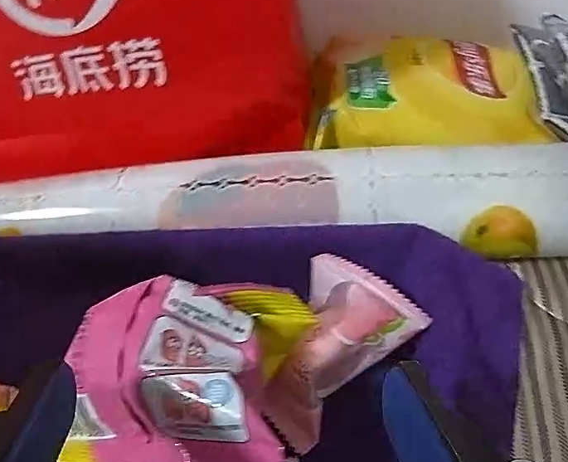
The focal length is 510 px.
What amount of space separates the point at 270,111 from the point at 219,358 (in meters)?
0.153

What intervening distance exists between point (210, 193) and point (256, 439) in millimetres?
136

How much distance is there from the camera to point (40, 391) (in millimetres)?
88

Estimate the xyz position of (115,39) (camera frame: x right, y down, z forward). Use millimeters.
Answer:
(-83, -97, 235)

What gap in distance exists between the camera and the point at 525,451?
17.0 cm

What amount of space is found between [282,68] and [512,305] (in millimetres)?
152

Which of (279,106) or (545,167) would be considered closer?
(545,167)

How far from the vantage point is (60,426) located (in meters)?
0.090

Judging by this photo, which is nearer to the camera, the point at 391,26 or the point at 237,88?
the point at 237,88

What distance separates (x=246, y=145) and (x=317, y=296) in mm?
107

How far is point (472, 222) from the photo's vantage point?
0.720ft

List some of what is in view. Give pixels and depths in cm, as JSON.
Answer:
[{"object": "pink packet", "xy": [186, 400], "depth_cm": 12.5}]

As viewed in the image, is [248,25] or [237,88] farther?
[237,88]

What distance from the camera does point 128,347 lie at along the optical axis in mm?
137

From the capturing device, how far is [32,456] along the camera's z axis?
76mm

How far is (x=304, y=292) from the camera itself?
0.699 ft

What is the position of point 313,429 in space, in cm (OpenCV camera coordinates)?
(1.1, 6.9, 16.9)

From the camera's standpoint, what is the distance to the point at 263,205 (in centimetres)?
22.8
